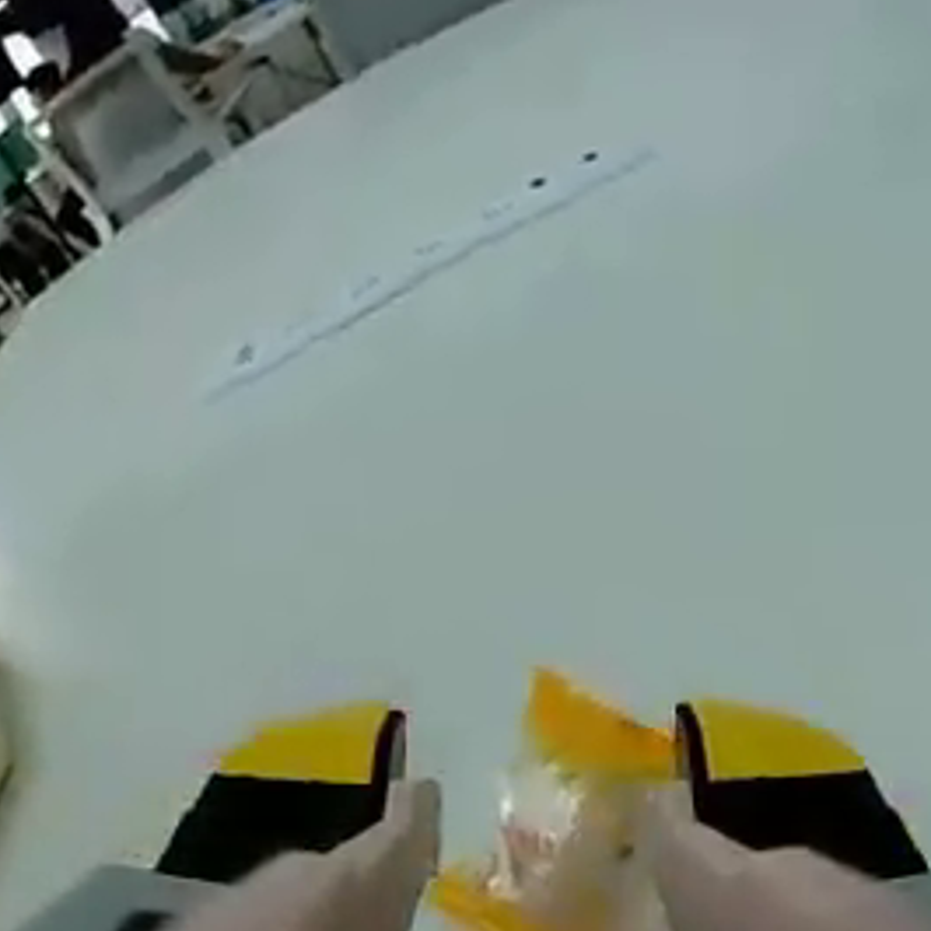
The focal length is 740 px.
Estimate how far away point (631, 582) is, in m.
0.206
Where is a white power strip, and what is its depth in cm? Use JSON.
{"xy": [540, 194], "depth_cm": 41.1}
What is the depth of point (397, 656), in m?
0.219
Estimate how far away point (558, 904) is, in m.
0.128
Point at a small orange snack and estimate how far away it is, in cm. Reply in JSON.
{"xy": [565, 897], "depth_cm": 12.8}
